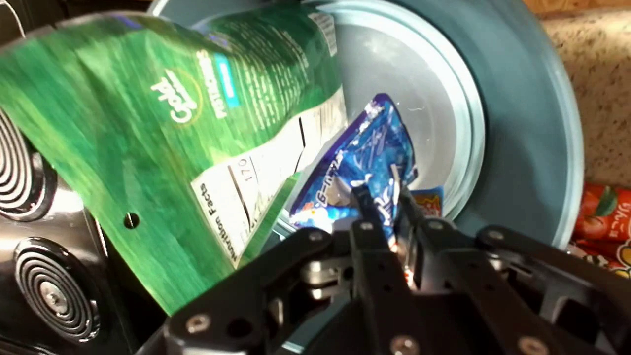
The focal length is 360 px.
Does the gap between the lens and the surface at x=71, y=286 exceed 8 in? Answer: yes
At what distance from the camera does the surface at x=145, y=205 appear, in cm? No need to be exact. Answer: 15
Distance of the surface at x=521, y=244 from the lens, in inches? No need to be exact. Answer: 5
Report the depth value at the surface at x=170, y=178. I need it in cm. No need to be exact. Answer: 16
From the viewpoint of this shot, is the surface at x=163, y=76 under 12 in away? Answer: yes
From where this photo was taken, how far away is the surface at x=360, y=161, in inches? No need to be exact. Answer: 7
